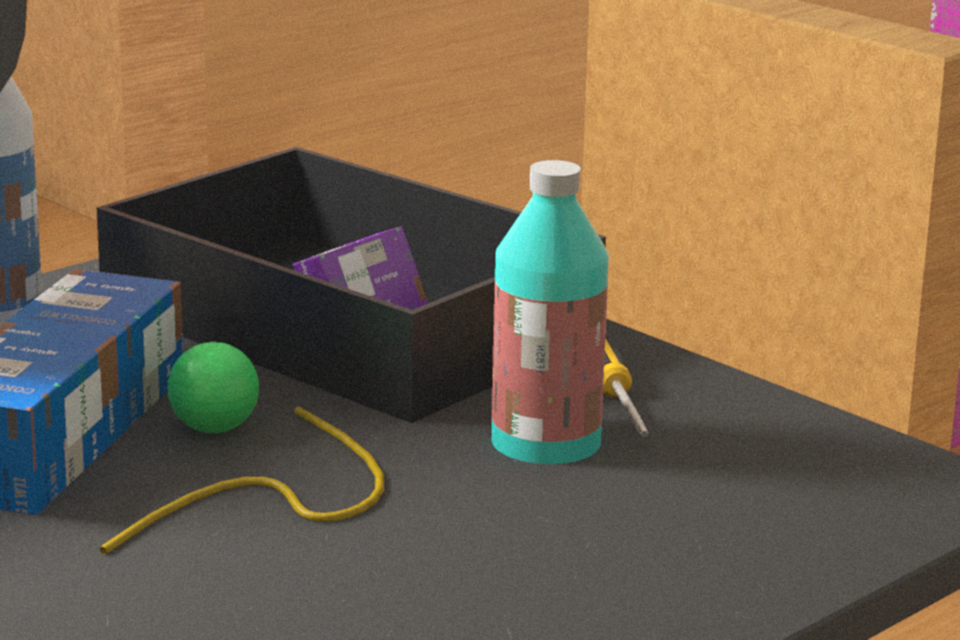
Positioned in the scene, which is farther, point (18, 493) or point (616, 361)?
point (616, 361)

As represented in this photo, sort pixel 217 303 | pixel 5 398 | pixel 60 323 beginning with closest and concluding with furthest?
1. pixel 5 398
2. pixel 60 323
3. pixel 217 303

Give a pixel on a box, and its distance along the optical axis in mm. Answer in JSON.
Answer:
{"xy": [80, 377], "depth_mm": 1317}

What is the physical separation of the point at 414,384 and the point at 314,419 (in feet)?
0.221

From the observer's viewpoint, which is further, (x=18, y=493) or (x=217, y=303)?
(x=217, y=303)

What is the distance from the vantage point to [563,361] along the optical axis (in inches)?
52.59

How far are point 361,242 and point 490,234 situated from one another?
122 mm

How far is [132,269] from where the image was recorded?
1.555 m

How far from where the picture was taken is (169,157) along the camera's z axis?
376.1 centimetres

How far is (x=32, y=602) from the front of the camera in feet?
3.896

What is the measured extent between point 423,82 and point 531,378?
11.103 feet

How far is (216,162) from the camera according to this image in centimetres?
413.9

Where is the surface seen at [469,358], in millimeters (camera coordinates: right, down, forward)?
(-7, 25, 1442)

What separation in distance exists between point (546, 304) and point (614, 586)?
0.626ft

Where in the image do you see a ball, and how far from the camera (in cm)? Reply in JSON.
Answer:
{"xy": [213, 387], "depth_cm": 136.0}

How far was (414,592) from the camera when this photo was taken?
120.6 cm

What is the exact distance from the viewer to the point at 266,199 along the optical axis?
1.688 meters

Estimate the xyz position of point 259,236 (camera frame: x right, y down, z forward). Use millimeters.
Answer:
(-169, -64, 1692)

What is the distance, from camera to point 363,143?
14.002ft
